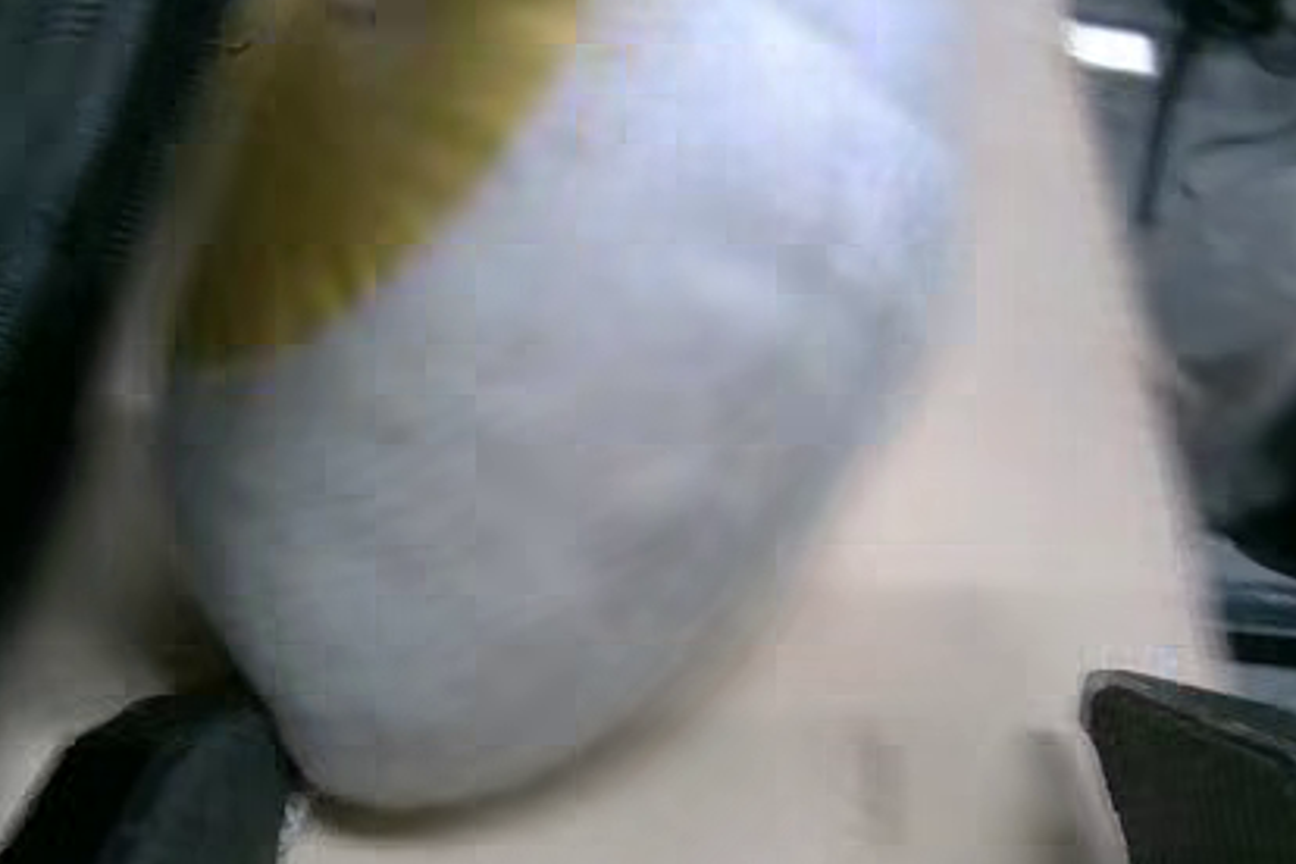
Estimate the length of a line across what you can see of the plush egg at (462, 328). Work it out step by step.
Physical size: about 4.8 cm
Edges: (176, 328), (925, 328)
Apparent size = 925 - 176 = 749 px
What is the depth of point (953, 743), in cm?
10.8
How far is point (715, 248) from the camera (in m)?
0.072
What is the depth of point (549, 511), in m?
0.075
